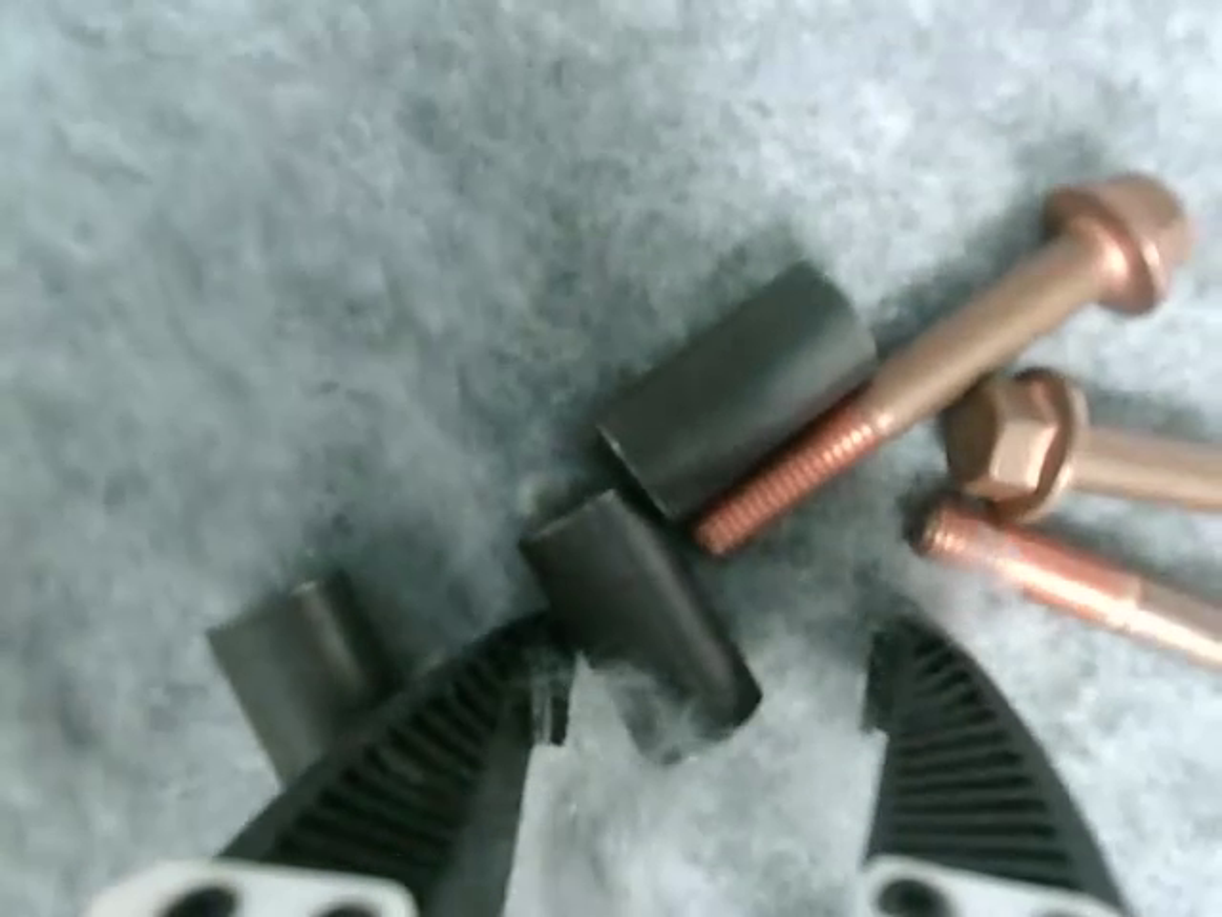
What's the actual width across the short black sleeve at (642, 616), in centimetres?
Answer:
around 1.7 cm
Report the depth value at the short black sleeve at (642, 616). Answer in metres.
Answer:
around 0.118 m
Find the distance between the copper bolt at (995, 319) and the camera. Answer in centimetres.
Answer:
around 12.0 cm
